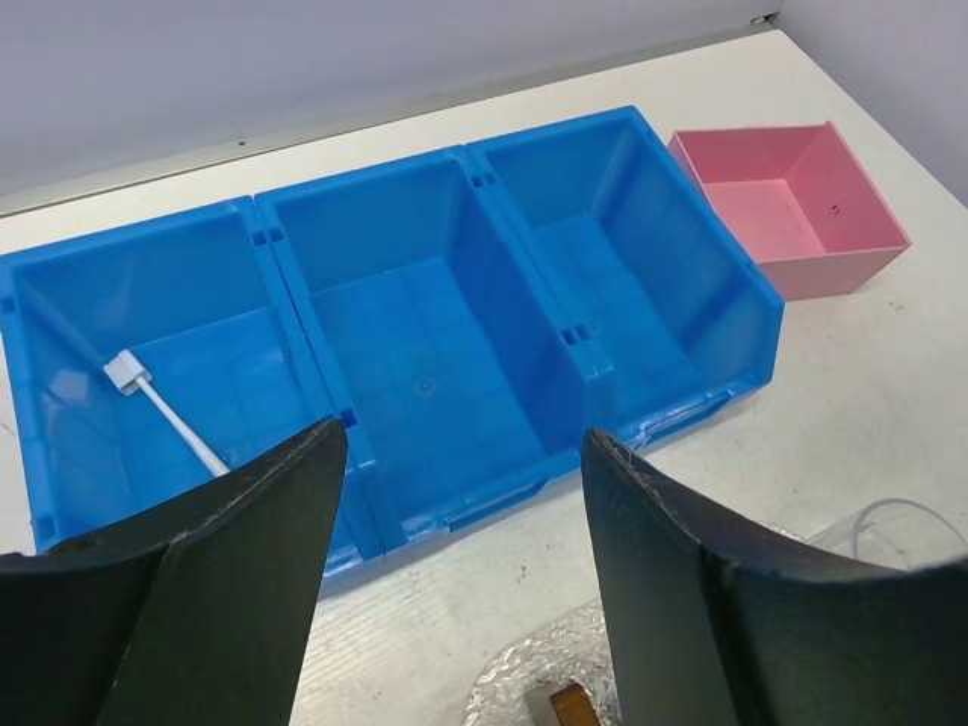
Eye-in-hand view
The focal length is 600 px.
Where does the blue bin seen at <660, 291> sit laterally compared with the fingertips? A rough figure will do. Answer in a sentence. Relative to the jaws, the side-to-side position of the blue bin seen at <660, 291> is 15 cm to the right.
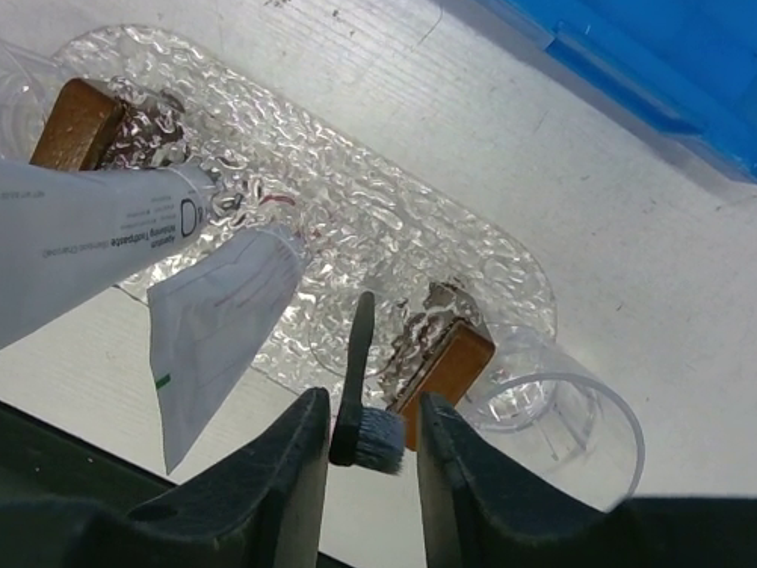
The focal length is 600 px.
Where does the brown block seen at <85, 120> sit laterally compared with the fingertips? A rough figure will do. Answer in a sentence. Relative to the jaws, the side-to-side position of the brown block seen at <85, 120> is 10 cm to the left.
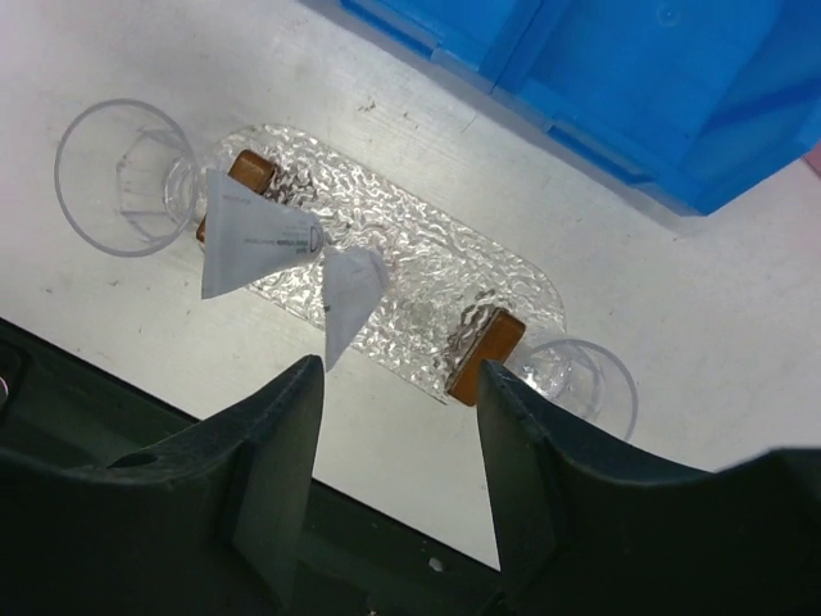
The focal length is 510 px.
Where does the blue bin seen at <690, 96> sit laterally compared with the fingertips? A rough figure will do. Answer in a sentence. Relative to the jaws, the side-to-side position of the blue bin seen at <690, 96> is 20 cm to the right.
